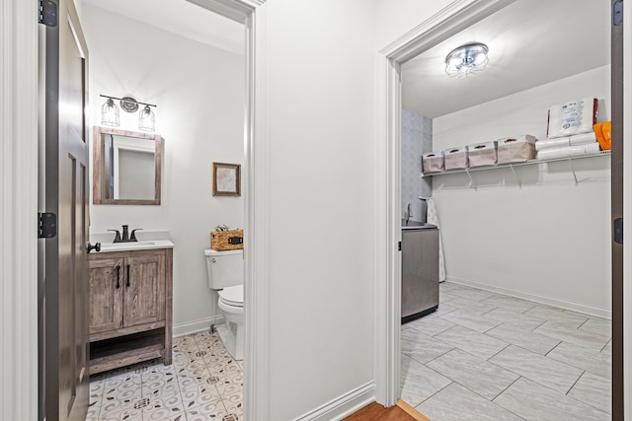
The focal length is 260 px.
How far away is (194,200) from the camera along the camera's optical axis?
8.25 feet

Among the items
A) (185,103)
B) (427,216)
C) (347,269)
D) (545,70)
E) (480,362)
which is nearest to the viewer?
(347,269)

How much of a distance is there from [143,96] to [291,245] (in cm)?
206

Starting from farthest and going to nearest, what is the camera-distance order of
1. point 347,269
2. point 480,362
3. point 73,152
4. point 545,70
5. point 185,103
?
point 545,70
point 185,103
point 480,362
point 347,269
point 73,152

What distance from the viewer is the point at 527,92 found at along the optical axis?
339 centimetres

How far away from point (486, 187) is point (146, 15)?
4361 mm

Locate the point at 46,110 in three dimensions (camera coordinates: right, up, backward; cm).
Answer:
(-84, 31, -82)

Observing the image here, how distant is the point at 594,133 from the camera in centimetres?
264

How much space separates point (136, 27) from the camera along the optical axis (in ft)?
7.36

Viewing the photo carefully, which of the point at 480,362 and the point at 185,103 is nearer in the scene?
the point at 480,362

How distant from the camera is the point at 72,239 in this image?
1.11 meters

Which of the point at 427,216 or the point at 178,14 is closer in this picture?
the point at 178,14

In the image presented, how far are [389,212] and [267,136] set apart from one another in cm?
82

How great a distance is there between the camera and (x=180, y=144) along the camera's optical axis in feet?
8.04

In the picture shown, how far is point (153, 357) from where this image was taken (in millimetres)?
1896

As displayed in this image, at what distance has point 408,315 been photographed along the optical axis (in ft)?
8.91

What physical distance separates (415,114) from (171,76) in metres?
3.47

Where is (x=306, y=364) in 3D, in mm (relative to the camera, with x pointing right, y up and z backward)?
(-46, -763, -1311)

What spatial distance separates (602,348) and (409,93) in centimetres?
325

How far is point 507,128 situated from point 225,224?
3.85m

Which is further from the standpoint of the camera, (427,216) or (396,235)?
(427,216)

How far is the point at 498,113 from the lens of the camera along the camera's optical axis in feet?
12.1

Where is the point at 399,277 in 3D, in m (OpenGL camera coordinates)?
(0.50, -0.40, -1.58)
